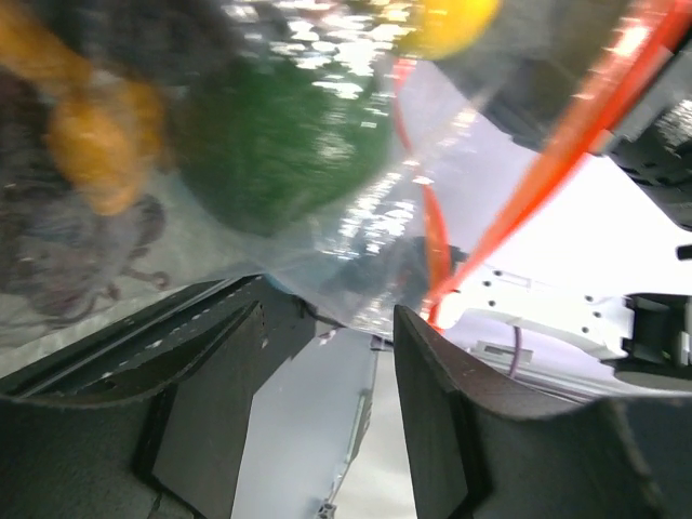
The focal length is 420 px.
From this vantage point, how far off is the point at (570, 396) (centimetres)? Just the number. 75.2
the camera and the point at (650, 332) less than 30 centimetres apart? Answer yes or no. No
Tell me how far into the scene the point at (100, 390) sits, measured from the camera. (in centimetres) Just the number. 7.1
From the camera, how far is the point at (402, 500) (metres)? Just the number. 0.944
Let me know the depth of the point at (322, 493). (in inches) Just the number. 28.6
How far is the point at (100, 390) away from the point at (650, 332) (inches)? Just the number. 20.2
